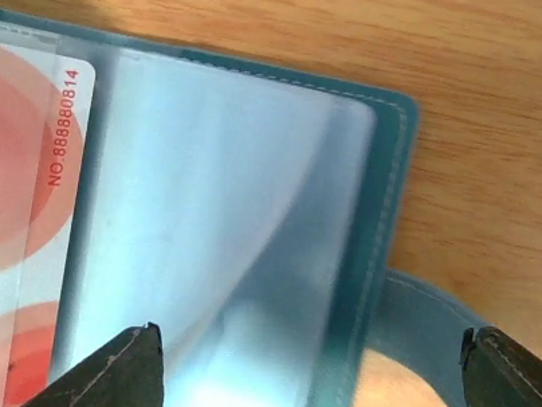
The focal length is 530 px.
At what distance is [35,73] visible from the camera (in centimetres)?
11.7

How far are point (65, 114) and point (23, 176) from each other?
0.65 inches

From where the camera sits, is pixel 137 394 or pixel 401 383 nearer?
pixel 137 394

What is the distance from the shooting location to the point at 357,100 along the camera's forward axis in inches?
4.53

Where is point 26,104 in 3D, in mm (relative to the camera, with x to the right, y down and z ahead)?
(-54, -22, 118)

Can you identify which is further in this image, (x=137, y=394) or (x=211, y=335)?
(x=211, y=335)

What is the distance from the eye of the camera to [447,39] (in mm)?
117

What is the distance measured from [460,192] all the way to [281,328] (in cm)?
5.3

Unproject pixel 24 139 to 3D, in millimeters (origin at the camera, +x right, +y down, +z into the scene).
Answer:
(-54, -14, 120)

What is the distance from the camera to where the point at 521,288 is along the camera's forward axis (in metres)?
0.125

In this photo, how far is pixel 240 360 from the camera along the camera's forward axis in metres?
0.126

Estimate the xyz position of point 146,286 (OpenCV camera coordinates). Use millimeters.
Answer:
(-29, 19, 127)

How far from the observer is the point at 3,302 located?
12.8 centimetres

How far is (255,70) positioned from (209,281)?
5.0 cm

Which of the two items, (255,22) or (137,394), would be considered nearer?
(137,394)

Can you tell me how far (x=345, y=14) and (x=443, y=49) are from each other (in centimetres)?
2.4

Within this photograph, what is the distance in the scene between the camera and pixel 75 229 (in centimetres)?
13.1

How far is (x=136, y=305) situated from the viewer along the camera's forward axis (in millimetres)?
129

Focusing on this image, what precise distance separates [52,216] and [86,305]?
0.92 inches

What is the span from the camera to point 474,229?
12.4cm

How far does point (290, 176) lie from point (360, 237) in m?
0.022
